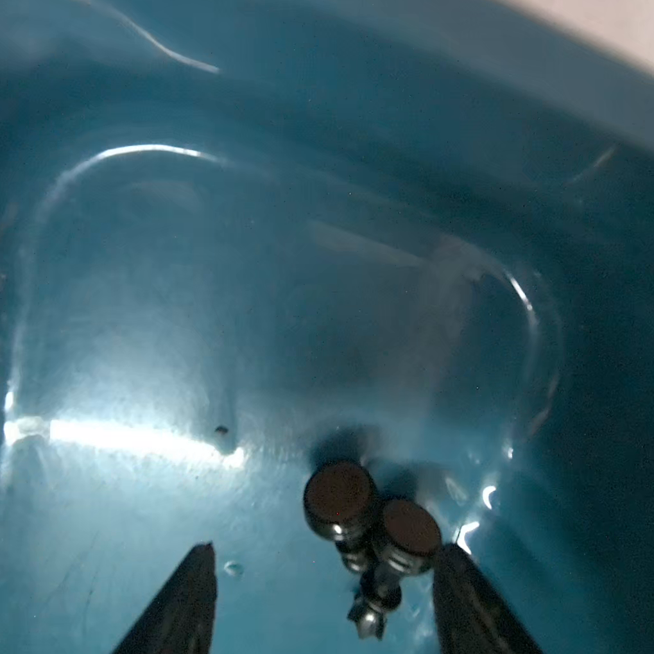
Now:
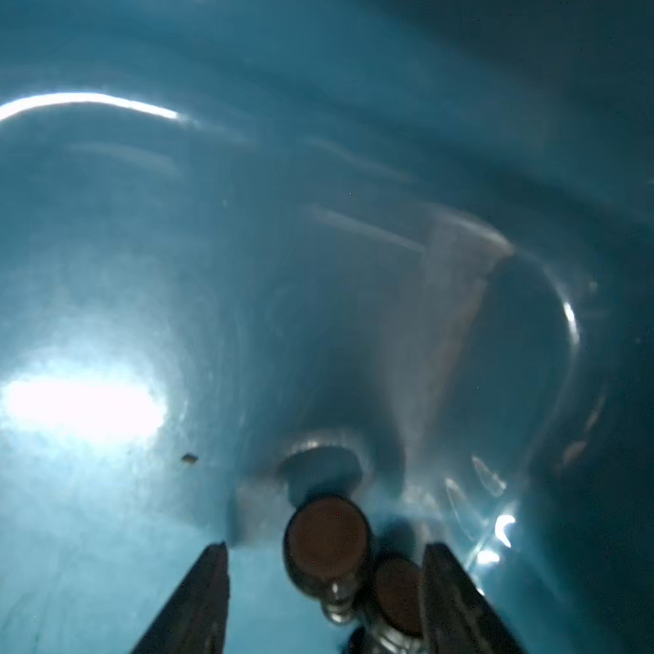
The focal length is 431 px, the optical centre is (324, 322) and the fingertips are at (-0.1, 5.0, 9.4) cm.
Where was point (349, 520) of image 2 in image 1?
[357, 480]
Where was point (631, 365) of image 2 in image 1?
[579, 348]
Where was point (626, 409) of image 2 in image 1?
[578, 384]
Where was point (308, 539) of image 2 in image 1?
[322, 489]
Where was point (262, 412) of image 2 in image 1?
[282, 390]
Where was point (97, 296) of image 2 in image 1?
[155, 294]
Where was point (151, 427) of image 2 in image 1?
[191, 405]
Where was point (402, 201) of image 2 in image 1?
[388, 218]
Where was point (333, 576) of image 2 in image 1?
[346, 519]
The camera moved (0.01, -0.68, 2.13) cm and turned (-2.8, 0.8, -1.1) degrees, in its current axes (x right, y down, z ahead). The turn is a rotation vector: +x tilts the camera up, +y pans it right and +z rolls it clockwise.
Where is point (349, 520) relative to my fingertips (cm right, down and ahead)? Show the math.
Same point in image 1: (357, 480)
Lens distortion: small
Corrected for the turn = (357, 480) rotated by (2.8, -0.8, 1.1) degrees = (348, 457)
Disparity in y = 457 - 520 = -63 px
Pixels from centre = 457 - 322 = 135 px
Depth = (focal length · move down - pixels from centre · move ahead) / disparity = (431 · (-0.68) - 135 · 2.13) / (-63) = (-293.08 - 287.55) / (-63) = -580.63 / (-63) = 9.2 cm
Right of the camera ≈ 0.5 cm
Down from the camera ≈ 4.0 cm
From the fingertips = (right, down, depth) - fingertips = (0.5, 4.0, 9.2) - (-0.1, 5.0, 9.4) = (0.6, -1.0, -0.2) cm
Between the fingers? maybe
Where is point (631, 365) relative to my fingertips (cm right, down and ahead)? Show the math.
Same point in image 1: (579, 348)
Lens distortion: small
Corrected for the turn = (579, 348) rotated by (2.8, -0.8, 1.1) degrees = (570, 332)
Disparity in x = 570 - 631 = -61 px
Pixels from centre = 570 - 324 = 246 px
Depth = (focal length · move right - pixels from centre · move ahead) / disparity = (431 · 0.01 - 246 · 2.13) / (-61) = (4.31 - 523.98) / (-61) = -519.67 / (-61) = 8.5 cm
Right of the camera = (x - centre x) · depth / focal length = (631 - 324) · 8.5 / 431 = 6.1 cm
Down from the camera = (y - centre y) · depth / focal length = (365 - 322) · 8.5 / 431 = 0.8 cm
From the fingertips = (right, down, depth) - fingertips = (6.1, 0.8, 8.5) - (-0.1, 5.0, 9.4) = (6.2, -4.2, -0.9) cm
Between the fingers? no
